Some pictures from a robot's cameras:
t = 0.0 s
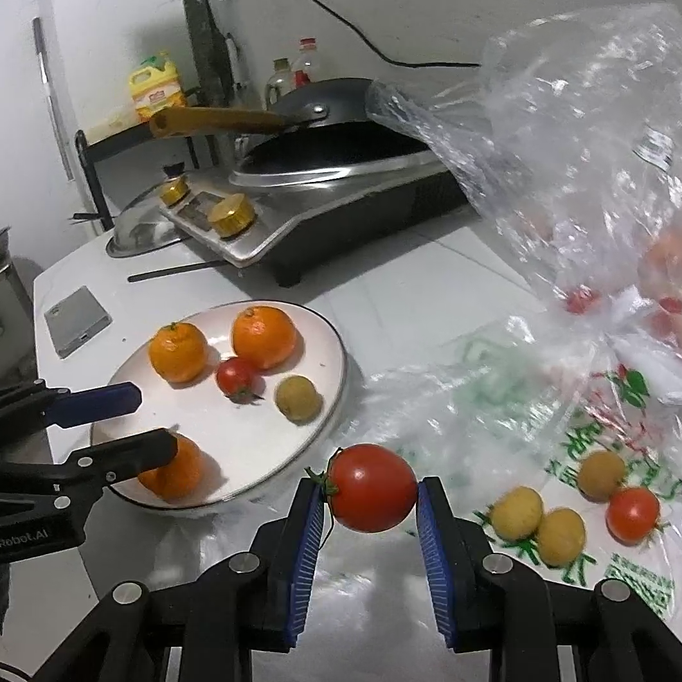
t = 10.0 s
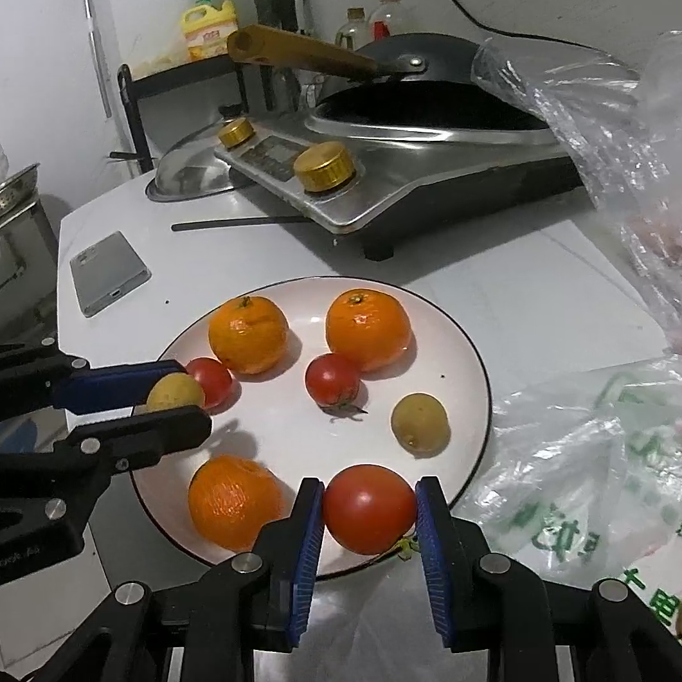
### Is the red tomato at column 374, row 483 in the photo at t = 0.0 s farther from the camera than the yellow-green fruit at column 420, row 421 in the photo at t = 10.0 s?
no

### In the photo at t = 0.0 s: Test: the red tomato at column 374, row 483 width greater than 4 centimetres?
no

